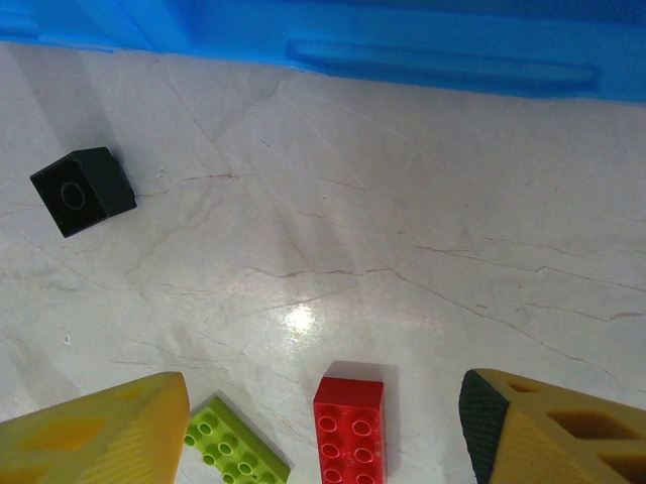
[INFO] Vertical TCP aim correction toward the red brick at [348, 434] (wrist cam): down
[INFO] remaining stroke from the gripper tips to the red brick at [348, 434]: 6.0 cm
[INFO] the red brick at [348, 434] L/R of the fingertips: right
